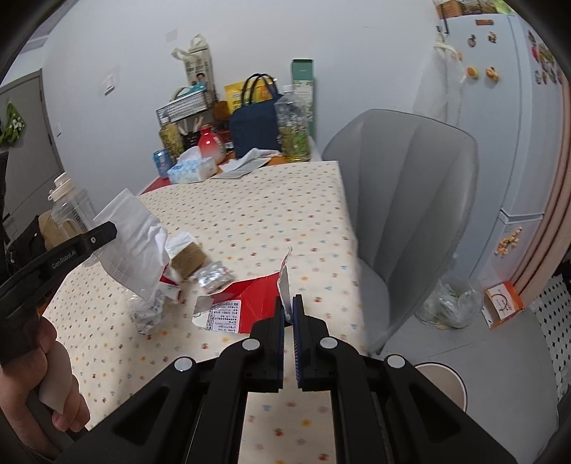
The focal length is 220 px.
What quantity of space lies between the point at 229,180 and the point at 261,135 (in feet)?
0.656

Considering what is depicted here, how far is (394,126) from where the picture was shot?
47.4cm

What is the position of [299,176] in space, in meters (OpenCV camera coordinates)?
(0.034, -0.164, 0.514)

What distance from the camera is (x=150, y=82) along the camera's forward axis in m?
0.713

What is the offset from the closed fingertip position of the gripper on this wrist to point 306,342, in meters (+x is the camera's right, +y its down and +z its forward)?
(0.007, 0.003, -0.048)

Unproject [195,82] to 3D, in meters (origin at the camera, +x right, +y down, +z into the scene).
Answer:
(-0.396, -0.715, 0.715)

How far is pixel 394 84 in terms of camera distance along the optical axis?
28.50 inches

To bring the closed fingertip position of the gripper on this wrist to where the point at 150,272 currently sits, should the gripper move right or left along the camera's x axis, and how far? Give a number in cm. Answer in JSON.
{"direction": "left", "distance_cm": 14.9}

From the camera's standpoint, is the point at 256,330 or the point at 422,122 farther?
the point at 422,122

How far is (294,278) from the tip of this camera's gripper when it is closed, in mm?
151

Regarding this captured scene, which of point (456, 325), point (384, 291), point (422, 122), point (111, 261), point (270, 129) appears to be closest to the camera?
point (111, 261)

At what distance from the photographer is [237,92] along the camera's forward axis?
68.4cm

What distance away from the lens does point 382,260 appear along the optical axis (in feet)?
1.989

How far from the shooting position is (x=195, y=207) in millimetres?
480

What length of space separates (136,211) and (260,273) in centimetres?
17.9

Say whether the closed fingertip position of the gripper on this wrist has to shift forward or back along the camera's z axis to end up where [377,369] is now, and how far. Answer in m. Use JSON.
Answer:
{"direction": "back", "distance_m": 0.064}

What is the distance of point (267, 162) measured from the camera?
64.7 cm

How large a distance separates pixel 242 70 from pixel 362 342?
106.9cm

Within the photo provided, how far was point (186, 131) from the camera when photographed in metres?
0.802

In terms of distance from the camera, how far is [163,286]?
26.4 cm

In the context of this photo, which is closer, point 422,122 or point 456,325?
point 422,122

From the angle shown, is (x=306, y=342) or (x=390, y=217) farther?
(x=390, y=217)

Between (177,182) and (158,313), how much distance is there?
0.501 m

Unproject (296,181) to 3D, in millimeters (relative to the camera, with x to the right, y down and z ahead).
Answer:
(27, -146, 498)

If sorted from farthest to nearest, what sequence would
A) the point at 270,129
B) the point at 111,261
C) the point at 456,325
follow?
1. the point at 456,325
2. the point at 270,129
3. the point at 111,261

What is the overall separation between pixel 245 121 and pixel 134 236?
0.570 meters

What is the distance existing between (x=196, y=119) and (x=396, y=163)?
0.802m
